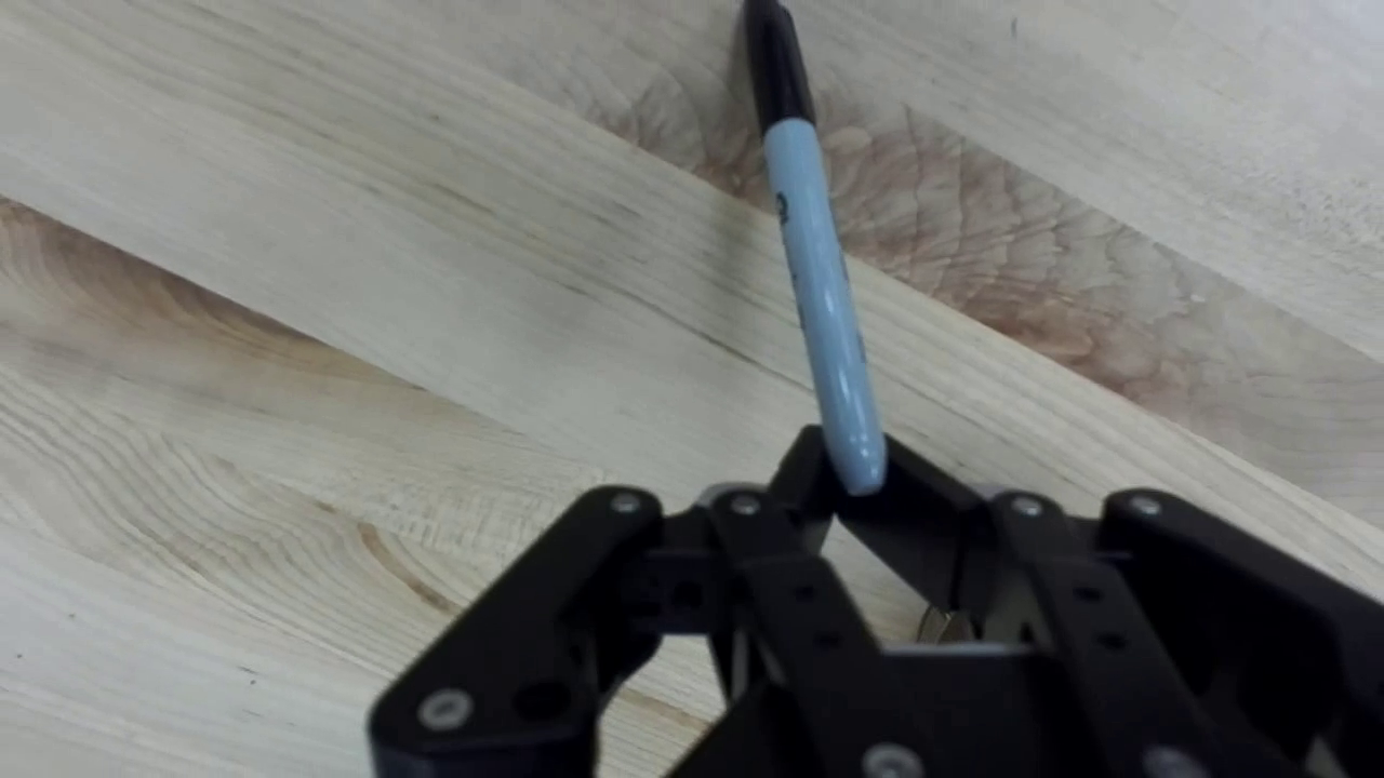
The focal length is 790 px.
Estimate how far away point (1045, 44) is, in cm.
21.3
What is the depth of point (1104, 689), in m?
0.079
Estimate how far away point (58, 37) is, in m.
0.200
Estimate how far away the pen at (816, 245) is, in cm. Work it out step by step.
Physical span ≈ 1.1 cm
Edges: (785, 252), (838, 241)
Span in pixels = √((838 - 785)² + (252 - 241)²) = 54 px
Depth = focal length × physical span / span in pixels = 790 × 1.1 / 54 = 16.1 cm
